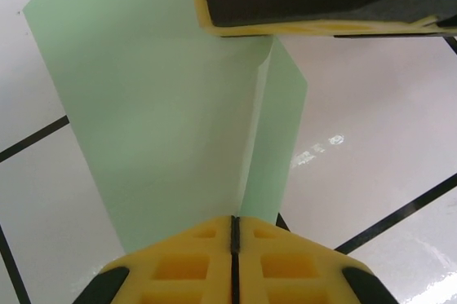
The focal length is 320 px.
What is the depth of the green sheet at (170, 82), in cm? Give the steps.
Physical size: about 9.3 cm
Edges: (72, 124), (275, 38)
Apparent size = sqrt((275 - 72)^2 + (124 - 38)^2) = 220 px
Depth = focal length * physical size / apparent size = 320 * 9.3 / 220 = 13.5 cm
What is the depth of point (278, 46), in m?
0.14
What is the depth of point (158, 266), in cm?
6.6
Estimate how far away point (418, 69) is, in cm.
13.2
